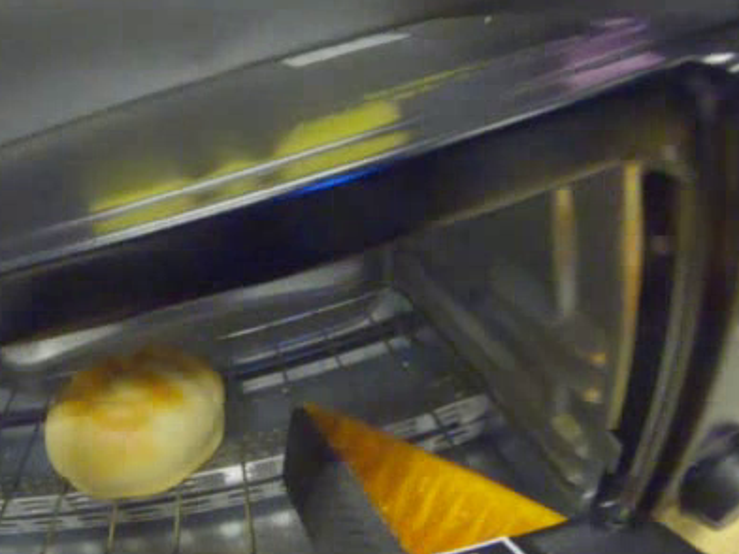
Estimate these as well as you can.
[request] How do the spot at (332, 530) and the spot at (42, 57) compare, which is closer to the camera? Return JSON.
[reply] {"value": "spot at (332, 530)"}
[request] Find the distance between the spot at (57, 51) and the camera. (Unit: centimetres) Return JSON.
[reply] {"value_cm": 47.5}
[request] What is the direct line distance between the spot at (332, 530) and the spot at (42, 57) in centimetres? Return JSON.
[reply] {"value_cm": 55.0}
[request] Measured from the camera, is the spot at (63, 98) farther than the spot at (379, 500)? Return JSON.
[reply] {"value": true}
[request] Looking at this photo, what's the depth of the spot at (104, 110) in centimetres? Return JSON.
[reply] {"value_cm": 50.6}
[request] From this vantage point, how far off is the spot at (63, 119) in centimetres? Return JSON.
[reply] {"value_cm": 49.9}
